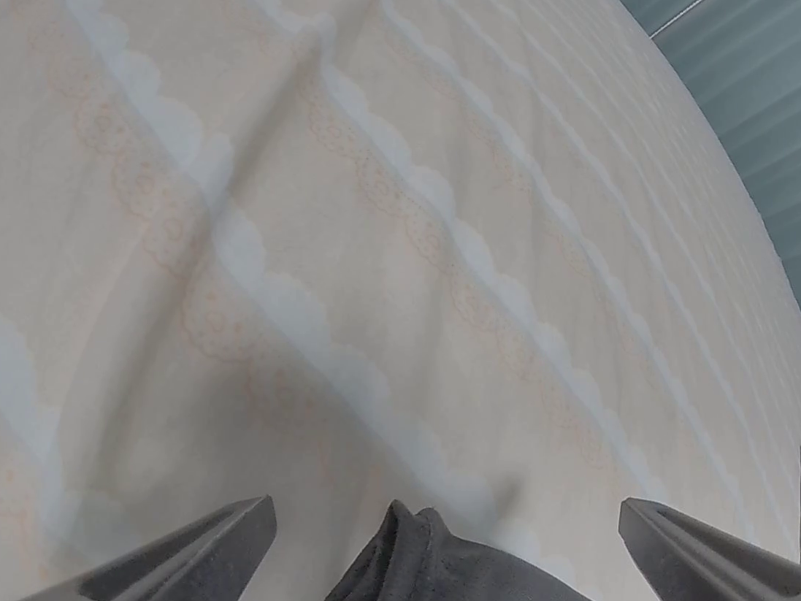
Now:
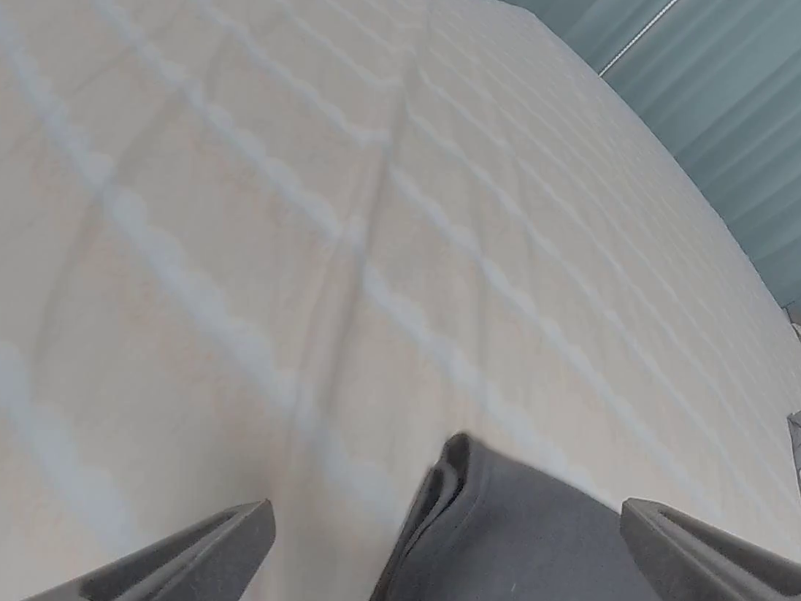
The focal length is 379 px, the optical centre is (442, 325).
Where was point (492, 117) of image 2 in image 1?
[510, 38]
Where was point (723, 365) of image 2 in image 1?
[752, 389]
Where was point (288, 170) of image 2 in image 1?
[150, 67]
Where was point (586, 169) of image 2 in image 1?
[626, 125]
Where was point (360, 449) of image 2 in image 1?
hidden
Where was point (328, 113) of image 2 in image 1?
out of view
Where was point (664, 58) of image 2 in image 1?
[720, 30]
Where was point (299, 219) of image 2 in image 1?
[136, 141]
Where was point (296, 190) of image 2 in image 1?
[151, 96]
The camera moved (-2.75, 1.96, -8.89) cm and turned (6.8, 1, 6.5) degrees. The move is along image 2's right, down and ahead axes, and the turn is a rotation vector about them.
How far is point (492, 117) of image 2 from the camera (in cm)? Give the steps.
In image 1: (510, 38)
Lens distortion: too large to triangulate
Estimated depth ≈ 36.4 cm
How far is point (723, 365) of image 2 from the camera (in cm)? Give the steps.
In image 1: (752, 389)
Lens distortion: too large to triangulate
Estimated depth ≈ 43.2 cm
